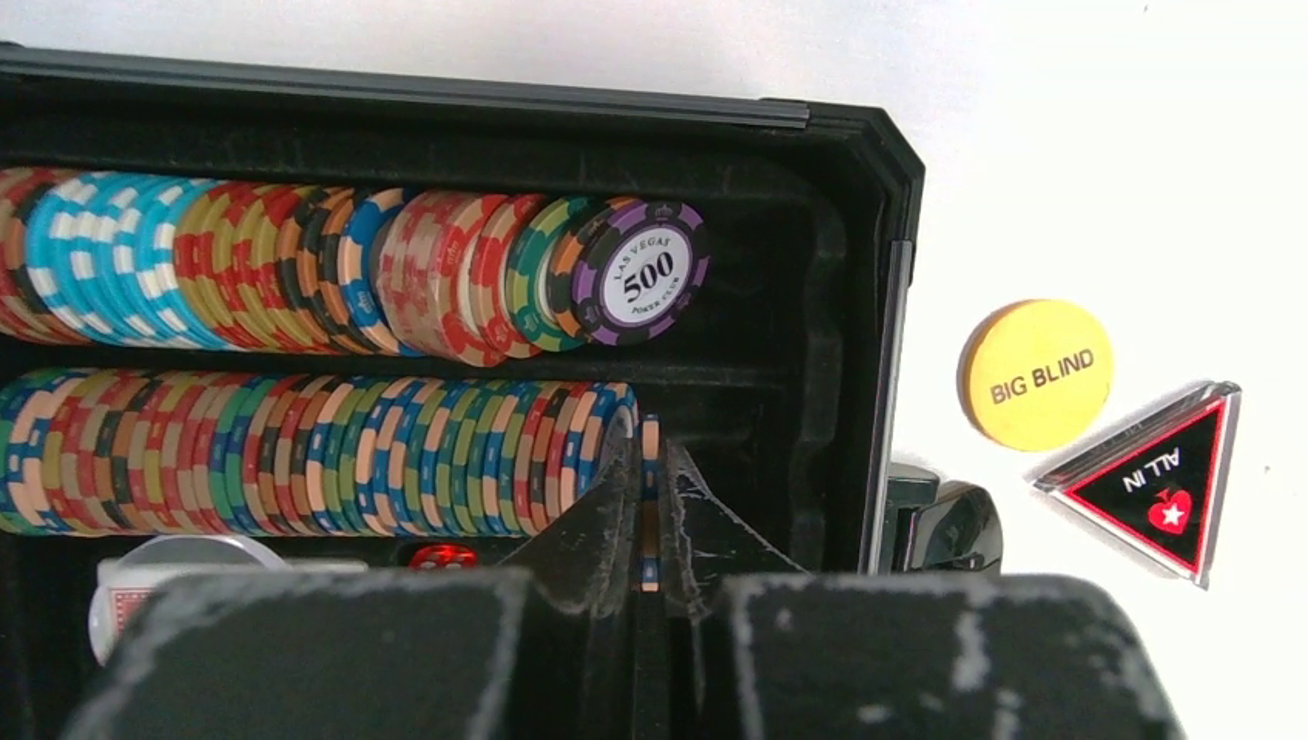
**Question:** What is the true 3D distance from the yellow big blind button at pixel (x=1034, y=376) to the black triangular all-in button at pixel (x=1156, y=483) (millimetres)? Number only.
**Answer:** 55

